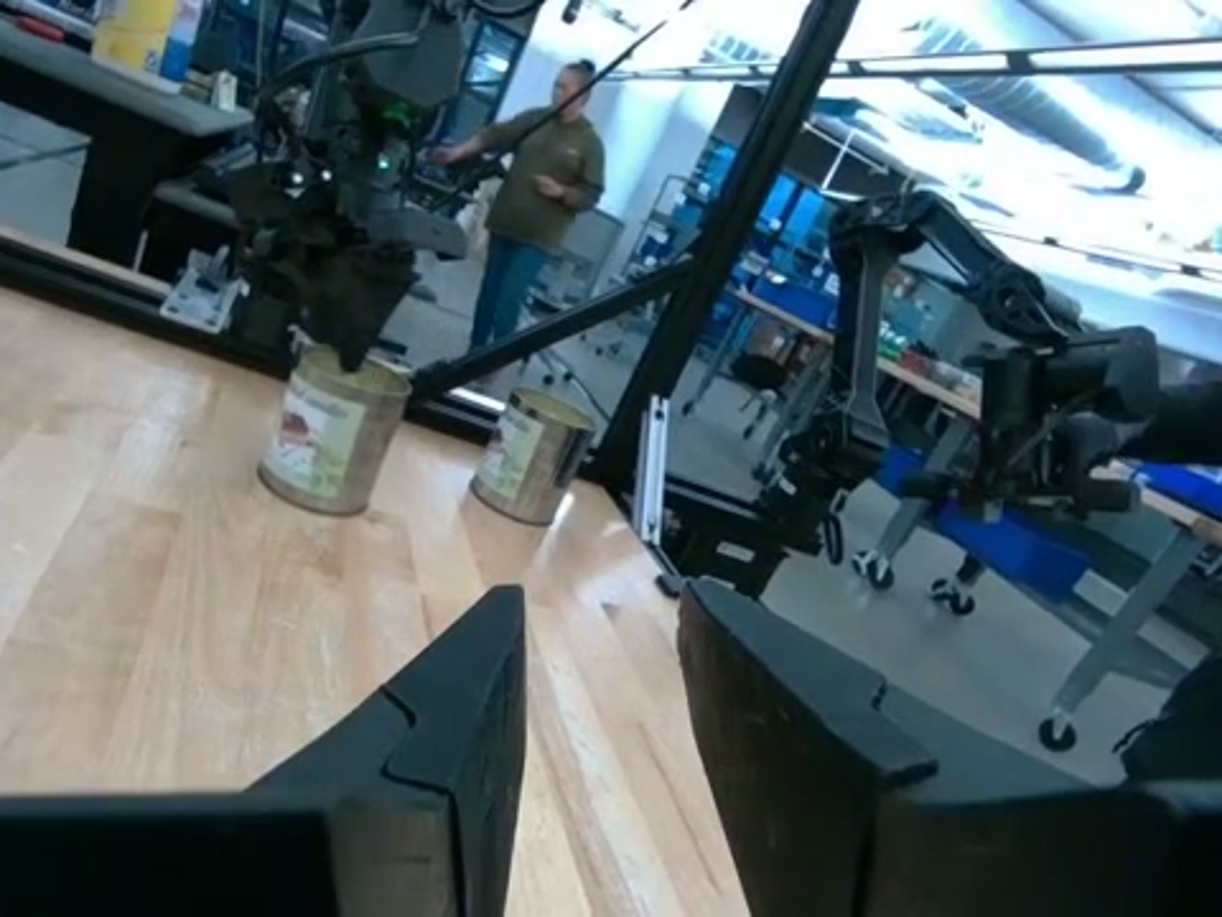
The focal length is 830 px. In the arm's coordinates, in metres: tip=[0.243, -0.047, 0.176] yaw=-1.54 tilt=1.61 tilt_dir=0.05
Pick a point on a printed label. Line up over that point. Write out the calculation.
Printed label: pixel (306, 459)
Going straight down, the gripper lands: below the image
Offset right in the image ≈ -0.096 m
Offset up in the image ≈ 0.396 m
Image right, in the arm's axes = (cos(yaw), sin(yaw)) = (cos(-1.54), sin(-1.54)) = (0.031, -1.000)
Image up, in the arm's axes = (-sin(yaw), cos(yaw)) = (1.000, 0.031)
Move = offset right * image right + offset up * image up = -0.096 * (0.031, -1.000) + 0.396 * (1.000, 0.031) = (0.393, 0.108) m
New position = tip + move = (0.243, -0.047) + (0.393, 0.108) = (0.636, 0.061) m
Distance to move = sqrt(0.393^2 + 0.108^2) = 0.408 m
Lined up to begin with (within 0.02 m)? 0.408 >= 0.02, so no
